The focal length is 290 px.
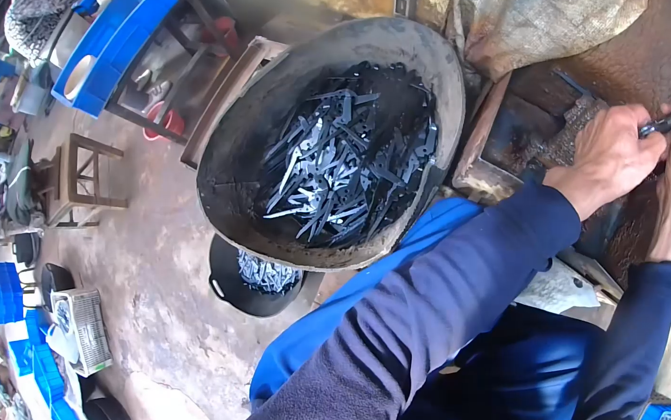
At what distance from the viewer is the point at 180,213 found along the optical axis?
1.368m

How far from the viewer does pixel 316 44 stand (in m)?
0.450

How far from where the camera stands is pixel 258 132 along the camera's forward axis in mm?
532

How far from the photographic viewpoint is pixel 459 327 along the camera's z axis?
7.79 inches

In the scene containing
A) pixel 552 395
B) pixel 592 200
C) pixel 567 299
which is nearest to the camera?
pixel 592 200

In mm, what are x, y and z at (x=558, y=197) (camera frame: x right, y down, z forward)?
(169, -15, 177)

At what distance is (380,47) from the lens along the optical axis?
473 millimetres

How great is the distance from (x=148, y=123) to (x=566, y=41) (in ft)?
4.661

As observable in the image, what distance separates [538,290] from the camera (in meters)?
0.467

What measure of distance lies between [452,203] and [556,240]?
0.128m

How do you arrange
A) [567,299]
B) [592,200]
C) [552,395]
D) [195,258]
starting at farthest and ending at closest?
[195,258]
[567,299]
[552,395]
[592,200]

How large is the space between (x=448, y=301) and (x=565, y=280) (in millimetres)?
421

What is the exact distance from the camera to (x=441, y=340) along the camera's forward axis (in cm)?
19.6

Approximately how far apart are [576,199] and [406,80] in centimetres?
37.3

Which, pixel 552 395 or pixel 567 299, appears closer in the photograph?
pixel 552 395

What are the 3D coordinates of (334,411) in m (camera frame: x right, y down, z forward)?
(-0.004, 0.121, 0.147)

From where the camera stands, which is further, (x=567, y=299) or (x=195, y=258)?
(x=195, y=258)

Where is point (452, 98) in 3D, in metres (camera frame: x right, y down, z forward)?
(0.181, -0.185, 0.421)

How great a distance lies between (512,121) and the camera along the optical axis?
474 millimetres

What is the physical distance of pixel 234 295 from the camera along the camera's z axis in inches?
43.40

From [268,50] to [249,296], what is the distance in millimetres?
910

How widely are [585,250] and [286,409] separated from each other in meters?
0.615
